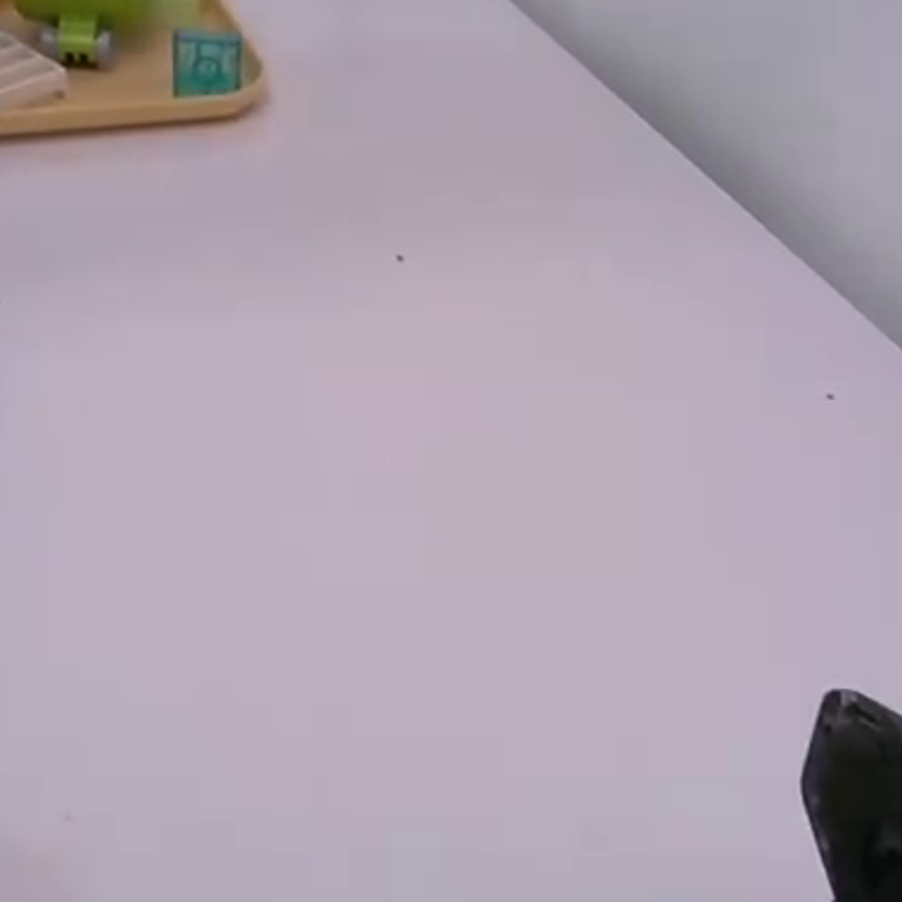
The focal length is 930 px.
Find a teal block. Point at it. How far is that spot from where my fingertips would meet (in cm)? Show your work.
Where the fingertips would meet: at (357, 749), depth ≈ 9.5 cm
Teal block: at (209, 60), depth ≈ 44.8 cm
Forward = object depth - fingertip depth = 44.8 - 9.5 = 35.3 cm
Right of the fingertips ≈ -6.9 cm
Down from the fingertips ≈ -20.3 cm
Total distance = √(forward² + right² + down²) = √(35.3² + (-6.9)² + (-20.3)²) = 41.3 cm
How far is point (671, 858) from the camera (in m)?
0.223
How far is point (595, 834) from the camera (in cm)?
22.6
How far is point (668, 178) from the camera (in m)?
0.459
